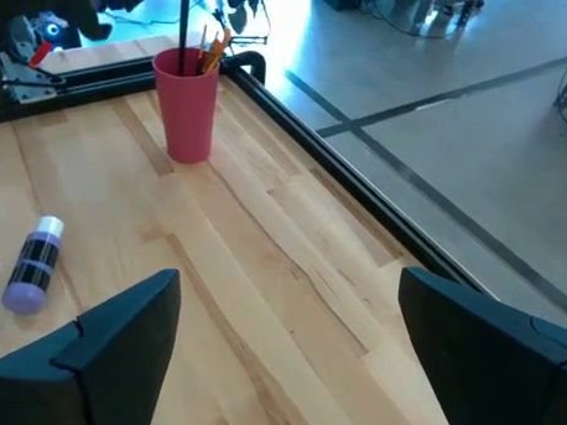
Please report the left/right offset of the pink cup at <185, 92> from the gripper. Round it. 10 cm left
How far up or down in the gripper frame must the TCP shift to be aligned with the pink cup at <185, 92>? Round it. 3 cm up
Approach-axis distance from fingertips to the pink cup at <185, 92>, please. Round it. 38 cm
